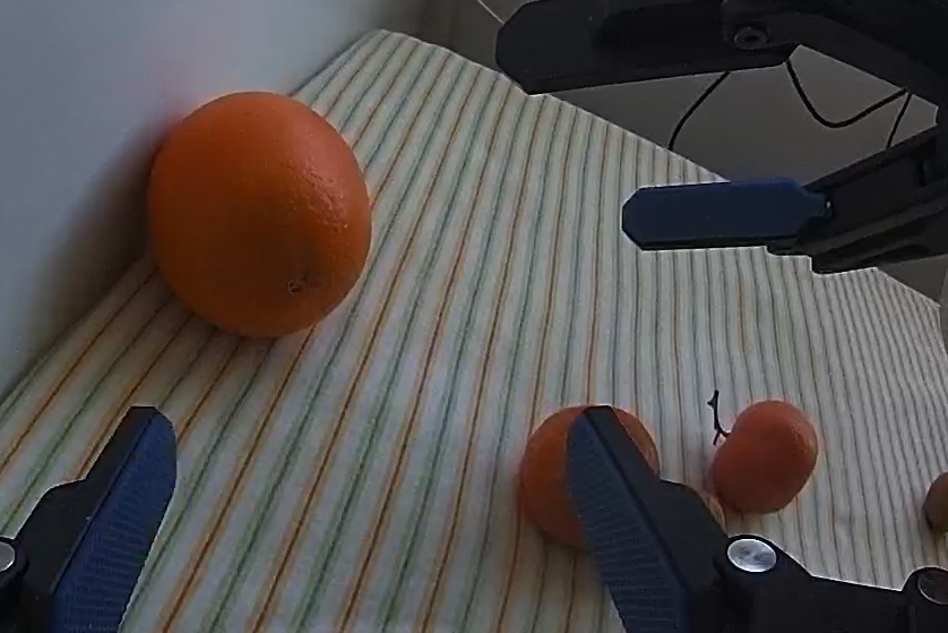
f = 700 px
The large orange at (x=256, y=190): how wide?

about 6.0 centimeters

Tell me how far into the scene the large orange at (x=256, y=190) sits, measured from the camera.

about 17.0 centimeters

